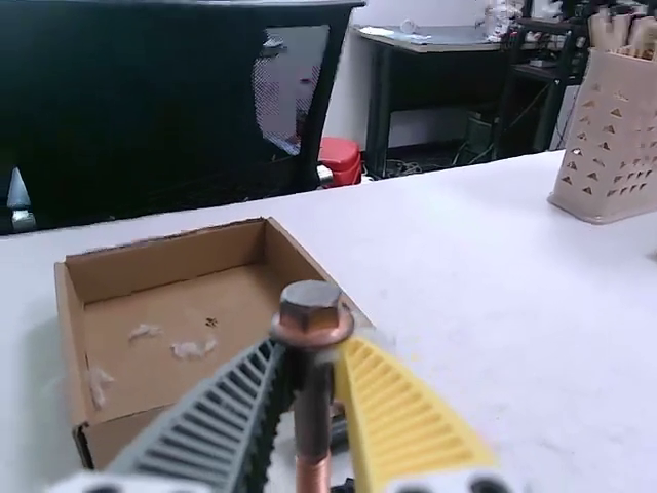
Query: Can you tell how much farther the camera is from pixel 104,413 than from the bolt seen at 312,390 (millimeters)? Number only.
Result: 182
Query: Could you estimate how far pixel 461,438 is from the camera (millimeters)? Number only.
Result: 87
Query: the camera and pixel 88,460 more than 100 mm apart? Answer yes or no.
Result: Yes.
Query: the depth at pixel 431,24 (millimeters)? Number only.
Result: 2390
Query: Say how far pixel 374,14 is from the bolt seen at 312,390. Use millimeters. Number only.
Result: 2487
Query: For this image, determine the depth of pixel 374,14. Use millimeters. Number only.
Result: 2294
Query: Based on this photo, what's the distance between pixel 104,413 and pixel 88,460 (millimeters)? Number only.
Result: 53
